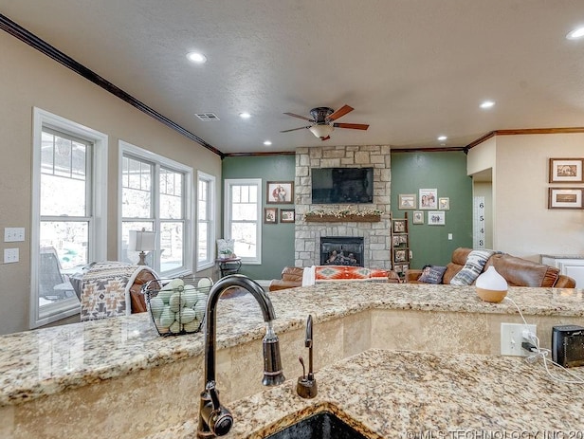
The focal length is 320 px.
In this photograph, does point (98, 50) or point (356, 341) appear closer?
point (356, 341)

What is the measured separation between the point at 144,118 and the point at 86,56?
4.28ft

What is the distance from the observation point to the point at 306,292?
54.1 inches

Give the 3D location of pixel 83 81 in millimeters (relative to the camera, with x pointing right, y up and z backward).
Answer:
(-1993, 1326, -3115)

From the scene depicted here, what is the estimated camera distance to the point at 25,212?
8.29 feet

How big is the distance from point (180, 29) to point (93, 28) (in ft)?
2.15

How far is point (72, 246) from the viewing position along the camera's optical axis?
316 cm

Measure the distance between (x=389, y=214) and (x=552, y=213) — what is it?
8.06 feet

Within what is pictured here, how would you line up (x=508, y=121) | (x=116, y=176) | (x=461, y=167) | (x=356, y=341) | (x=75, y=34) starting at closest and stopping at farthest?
(x=356, y=341)
(x=75, y=34)
(x=116, y=176)
(x=508, y=121)
(x=461, y=167)

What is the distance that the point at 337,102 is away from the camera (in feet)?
12.6

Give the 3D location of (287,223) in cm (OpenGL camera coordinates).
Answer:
(-8, -8, -665)

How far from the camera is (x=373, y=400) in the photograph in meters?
0.85

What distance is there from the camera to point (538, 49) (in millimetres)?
2663

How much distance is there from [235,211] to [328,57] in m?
4.53

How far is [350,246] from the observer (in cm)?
615

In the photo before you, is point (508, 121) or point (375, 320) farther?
point (508, 121)

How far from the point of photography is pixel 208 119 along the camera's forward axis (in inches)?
181

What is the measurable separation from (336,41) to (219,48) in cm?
96

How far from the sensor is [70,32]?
2.49m

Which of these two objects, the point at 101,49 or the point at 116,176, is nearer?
the point at 101,49

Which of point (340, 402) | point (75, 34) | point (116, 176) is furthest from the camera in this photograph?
point (116, 176)

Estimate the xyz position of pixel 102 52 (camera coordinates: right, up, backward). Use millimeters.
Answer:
(-1611, 1422, -2769)

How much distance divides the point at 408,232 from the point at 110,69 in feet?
17.7
